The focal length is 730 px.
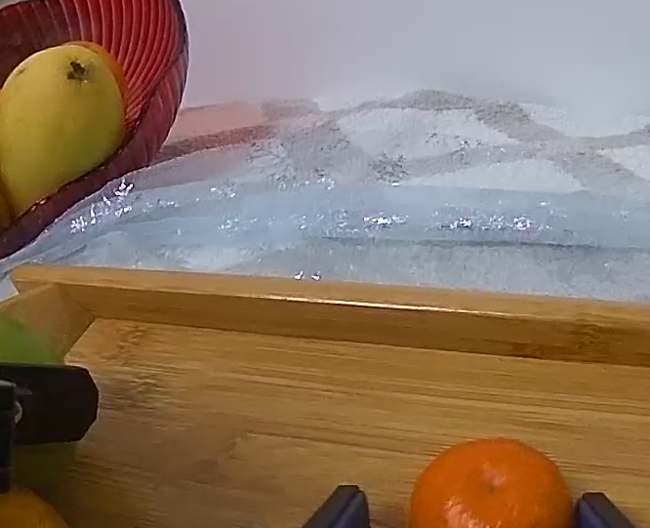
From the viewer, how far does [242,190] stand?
13.37 inches

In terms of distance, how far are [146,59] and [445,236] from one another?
217 mm

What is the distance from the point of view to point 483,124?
45.2 cm

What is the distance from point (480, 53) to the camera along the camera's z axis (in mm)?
499

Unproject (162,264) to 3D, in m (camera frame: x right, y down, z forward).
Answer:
(-0.073, -0.001, 0.319)

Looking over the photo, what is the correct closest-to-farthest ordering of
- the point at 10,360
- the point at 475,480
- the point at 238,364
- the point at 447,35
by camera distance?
the point at 475,480 → the point at 10,360 → the point at 238,364 → the point at 447,35

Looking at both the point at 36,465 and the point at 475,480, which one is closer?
the point at 475,480

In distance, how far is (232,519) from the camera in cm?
18.4

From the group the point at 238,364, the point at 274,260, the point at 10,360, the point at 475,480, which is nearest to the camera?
the point at 475,480

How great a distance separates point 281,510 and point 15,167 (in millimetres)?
245

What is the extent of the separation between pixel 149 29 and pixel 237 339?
0.248 metres

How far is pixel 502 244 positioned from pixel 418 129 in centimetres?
17.0

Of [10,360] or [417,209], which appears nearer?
[10,360]

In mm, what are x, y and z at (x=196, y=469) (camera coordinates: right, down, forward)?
(-38, 58, 202)

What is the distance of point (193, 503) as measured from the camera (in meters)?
0.191

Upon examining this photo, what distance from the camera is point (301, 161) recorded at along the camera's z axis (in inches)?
16.17

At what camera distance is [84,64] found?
33.3 centimetres

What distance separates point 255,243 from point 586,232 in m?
0.143

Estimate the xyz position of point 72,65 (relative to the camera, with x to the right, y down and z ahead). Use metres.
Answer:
(-0.125, -0.096, 0.330)

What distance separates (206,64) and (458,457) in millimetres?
509

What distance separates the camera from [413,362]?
0.733 ft

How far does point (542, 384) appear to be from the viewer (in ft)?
0.674

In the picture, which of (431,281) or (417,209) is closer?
(431,281)
